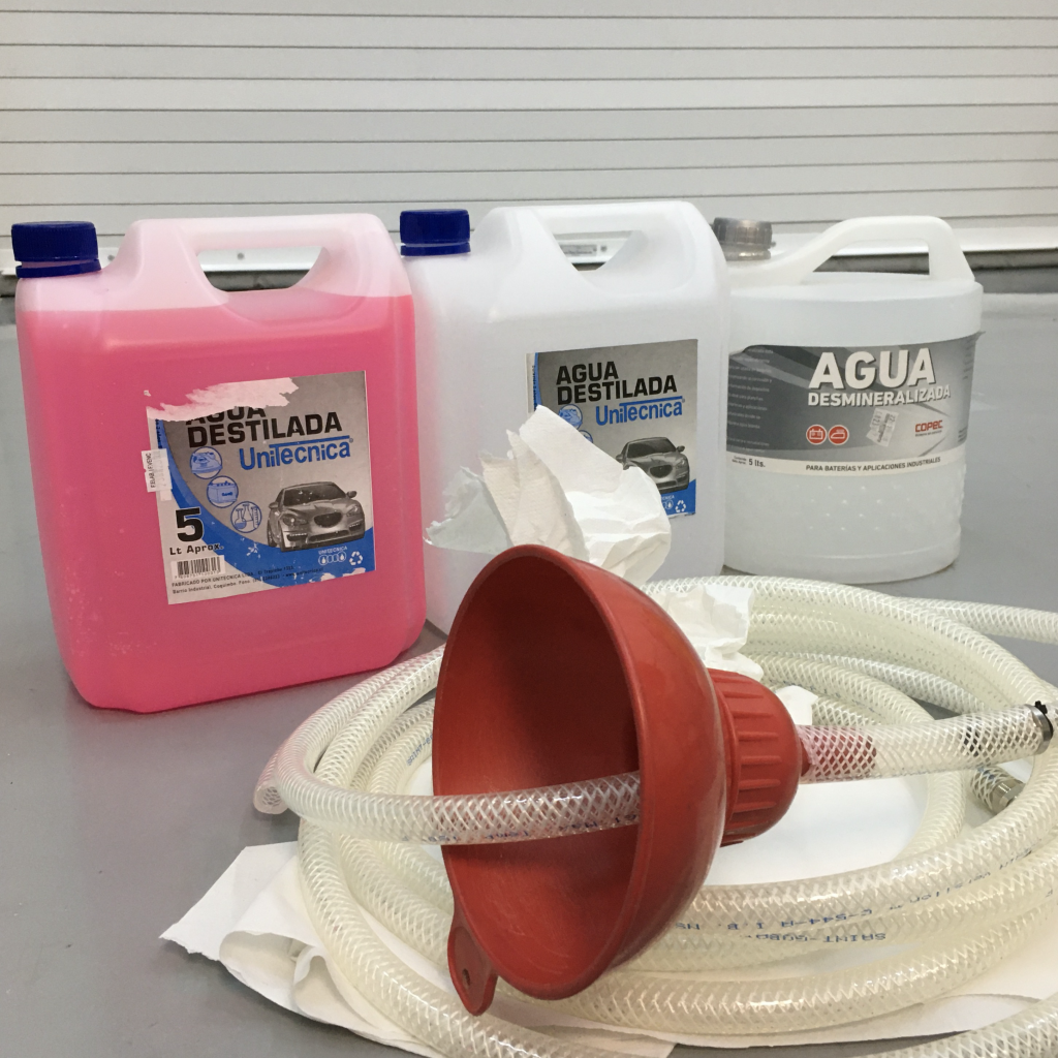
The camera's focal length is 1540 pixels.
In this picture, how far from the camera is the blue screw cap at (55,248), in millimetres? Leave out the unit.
774

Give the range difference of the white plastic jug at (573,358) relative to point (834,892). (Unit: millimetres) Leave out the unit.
275

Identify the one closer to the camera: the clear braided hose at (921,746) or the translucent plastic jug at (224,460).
clear braided hose

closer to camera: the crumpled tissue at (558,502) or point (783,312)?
crumpled tissue at (558,502)

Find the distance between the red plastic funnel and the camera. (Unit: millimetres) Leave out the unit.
631

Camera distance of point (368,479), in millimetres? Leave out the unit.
848

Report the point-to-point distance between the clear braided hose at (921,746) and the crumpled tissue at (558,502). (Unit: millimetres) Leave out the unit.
195

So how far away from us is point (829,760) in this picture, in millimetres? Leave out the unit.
623

